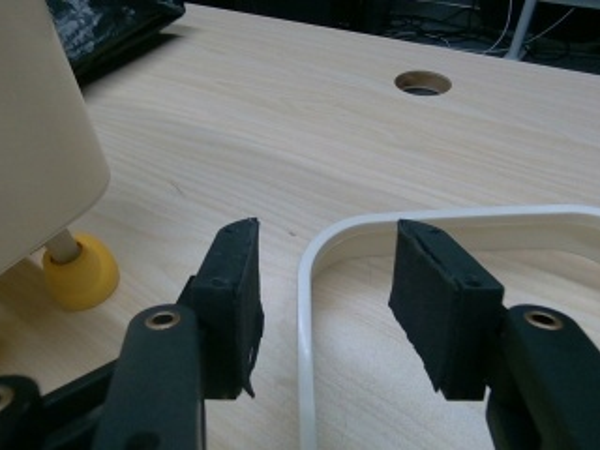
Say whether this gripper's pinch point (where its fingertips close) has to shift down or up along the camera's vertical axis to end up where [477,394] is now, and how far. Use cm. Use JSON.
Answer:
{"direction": "down", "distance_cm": 2.6}

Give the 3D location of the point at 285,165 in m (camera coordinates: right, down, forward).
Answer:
(-0.010, -0.041, 0.286)

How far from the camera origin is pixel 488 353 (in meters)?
0.073

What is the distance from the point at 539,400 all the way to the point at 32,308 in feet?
0.758

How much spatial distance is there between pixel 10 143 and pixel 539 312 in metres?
0.144

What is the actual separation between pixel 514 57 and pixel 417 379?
1.931m

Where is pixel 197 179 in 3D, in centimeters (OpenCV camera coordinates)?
(-7.0, -3.2, 27.9)

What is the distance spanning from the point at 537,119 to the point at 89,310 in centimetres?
33.8

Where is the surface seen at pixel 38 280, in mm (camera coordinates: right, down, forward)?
(-145, 31, 221)

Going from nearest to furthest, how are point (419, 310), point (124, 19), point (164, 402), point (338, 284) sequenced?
1. point (164, 402)
2. point (419, 310)
3. point (338, 284)
4. point (124, 19)

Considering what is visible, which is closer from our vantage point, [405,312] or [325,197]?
[405,312]

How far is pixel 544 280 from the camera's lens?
21.1 centimetres

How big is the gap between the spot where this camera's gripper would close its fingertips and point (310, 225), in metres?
0.131

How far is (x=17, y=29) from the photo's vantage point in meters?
0.113

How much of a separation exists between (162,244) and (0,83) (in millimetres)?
135

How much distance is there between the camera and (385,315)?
7.87 inches

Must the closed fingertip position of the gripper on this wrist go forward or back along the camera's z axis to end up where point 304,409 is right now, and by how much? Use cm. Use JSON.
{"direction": "forward", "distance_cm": 3.9}

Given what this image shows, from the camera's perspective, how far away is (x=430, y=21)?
6.924ft

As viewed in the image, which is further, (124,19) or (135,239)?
(124,19)

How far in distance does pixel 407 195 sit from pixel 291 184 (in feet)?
0.247

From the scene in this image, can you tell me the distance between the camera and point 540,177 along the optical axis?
0.882ft

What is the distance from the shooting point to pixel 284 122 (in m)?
0.327

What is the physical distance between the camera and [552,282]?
21.1 centimetres

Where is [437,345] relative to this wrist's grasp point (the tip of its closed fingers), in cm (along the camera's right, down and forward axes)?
(2.0, 1.7, -3.4)

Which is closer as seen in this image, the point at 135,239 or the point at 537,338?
the point at 537,338

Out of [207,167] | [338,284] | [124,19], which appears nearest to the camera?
[338,284]

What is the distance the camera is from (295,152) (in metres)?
0.297
